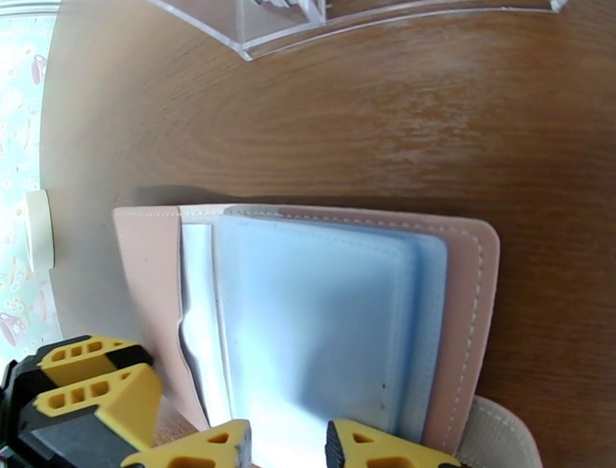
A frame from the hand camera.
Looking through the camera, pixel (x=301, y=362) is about 9.5 cm away.
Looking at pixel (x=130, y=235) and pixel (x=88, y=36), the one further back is pixel (x=88, y=36).
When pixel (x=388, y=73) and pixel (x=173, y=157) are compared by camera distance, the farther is pixel (x=173, y=157).
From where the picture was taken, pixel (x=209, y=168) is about 11.9 cm away.
